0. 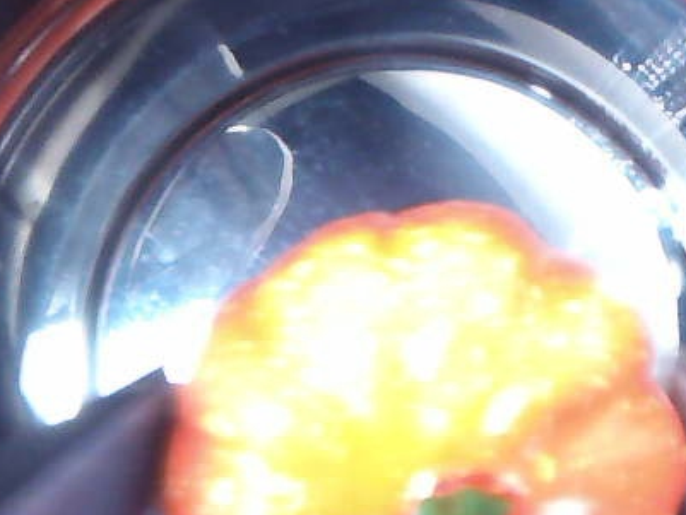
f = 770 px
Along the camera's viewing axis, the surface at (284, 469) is 9.5 cm out.
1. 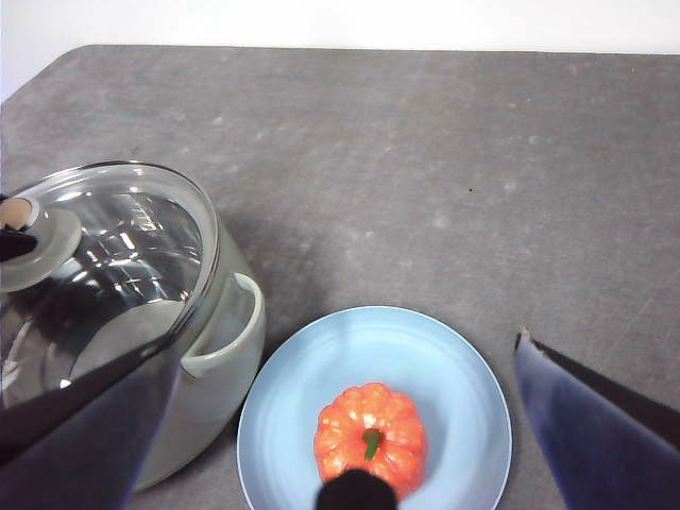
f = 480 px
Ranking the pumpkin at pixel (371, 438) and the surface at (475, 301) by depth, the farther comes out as the surface at (475, 301).
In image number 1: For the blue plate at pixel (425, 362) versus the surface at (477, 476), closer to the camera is the surface at (477, 476).
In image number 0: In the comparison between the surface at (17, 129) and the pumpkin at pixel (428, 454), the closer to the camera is the pumpkin at pixel (428, 454).
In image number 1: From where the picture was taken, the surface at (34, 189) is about 39.4 cm away.
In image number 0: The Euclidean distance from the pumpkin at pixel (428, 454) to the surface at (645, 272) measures 10.9 cm.
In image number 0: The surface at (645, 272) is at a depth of 18.1 cm.
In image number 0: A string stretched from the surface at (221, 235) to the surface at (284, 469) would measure 10.4 cm.
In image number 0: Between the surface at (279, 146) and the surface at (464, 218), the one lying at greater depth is the surface at (279, 146).
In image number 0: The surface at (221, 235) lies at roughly 19.1 cm from the camera.
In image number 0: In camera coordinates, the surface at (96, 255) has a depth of 17.5 cm.
